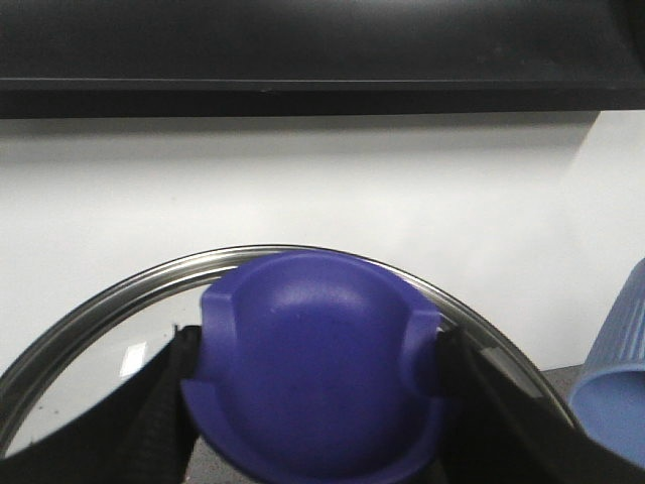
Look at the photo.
Query: Along the viewing direction, how far away is the spot at pixel column 417, row 106? Roughly is fine. Use a full sentence.
Result: From the look of it, the spot at pixel column 417, row 106 is 0.33 meters from the camera.
Query: distance the spot at pixel column 344, row 82 and the spot at pixel column 417, row 106
Roughly is fine. Use a full sentence.
Result: A straight line from the spot at pixel column 344, row 82 to the spot at pixel column 417, row 106 would be 0.06 meters long.
Query: depth of the spot at pixel column 243, row 368
Roughly is fine. Use a full sentence.
Result: Seen from the camera, the spot at pixel column 243, row 368 lies at a depth of 0.10 meters.
Query: What's the straight distance from the spot at pixel column 516, row 39 over to the spot at pixel column 548, row 185? Roughly is fine. Use a full sentence.
Result: Going straight from the spot at pixel column 516, row 39 to the spot at pixel column 548, row 185 covers 0.16 meters.
Query: How far is the spot at pixel column 243, row 368 to the spot at pixel column 497, row 92? Roughly is fine. Use a full sentence.
Result: The distance of the spot at pixel column 243, row 368 from the spot at pixel column 497, row 92 is about 0.30 meters.
Query: Taking 0.8 meters as the threshold, is the spot at pixel column 548, row 185 beyond it from the camera? (Y/N)
Result: N.
